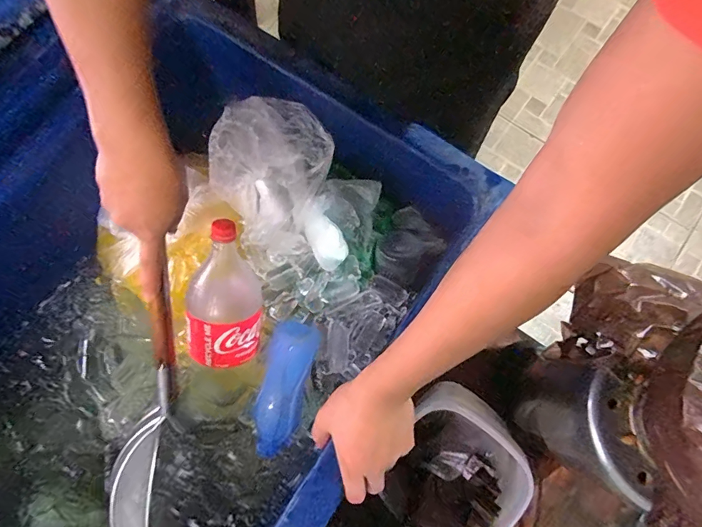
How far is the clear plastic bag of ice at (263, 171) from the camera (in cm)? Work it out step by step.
Endpoints: (270, 97), (270, 227)
Actual span ~ 19.9 cm
Span in the image = 227 - 97 = 130 px
Focal length ~ 410 px
Distance = focal length * actual span / span in the image = 410 * 19.9 / 130 = 62.8 cm
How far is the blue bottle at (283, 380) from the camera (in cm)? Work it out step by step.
Endpoints: (300, 322), (264, 457)
Actual span ~ 21.1 cm
Span in the image = sqrt((300 - 264)**2 + (457 - 322)**2) = 140 px
Distance = focal length * actual span / span in the image = 410 * 21.1 / 140 = 61.8 cm
